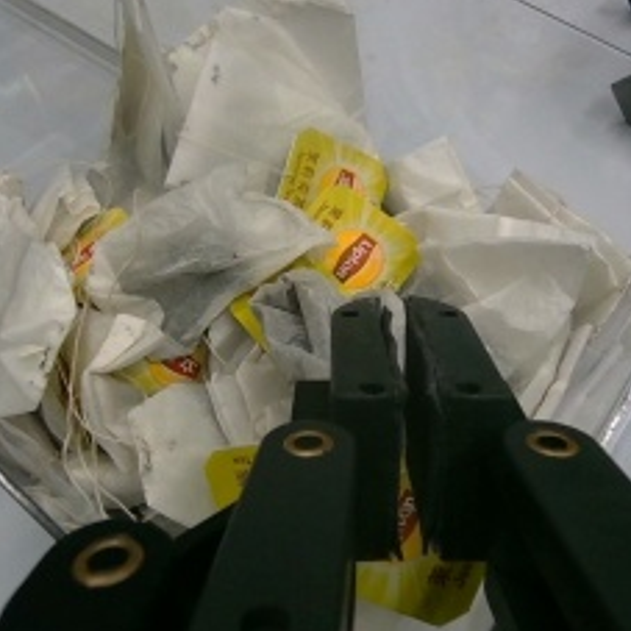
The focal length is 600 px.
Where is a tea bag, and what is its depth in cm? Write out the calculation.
Pixel: (212, 237)
Endpoints: (122, 312), (269, 197)
Apparent size = √((269 − 122)² + (312 − 197)²) = 187 px
True size ≈ 4.4 cm
Distance = focal length × true size / apparent size = 600 × 4.4 / 187 = 14.1 cm
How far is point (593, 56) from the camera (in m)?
0.289
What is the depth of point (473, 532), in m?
0.078
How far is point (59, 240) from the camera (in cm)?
15.5
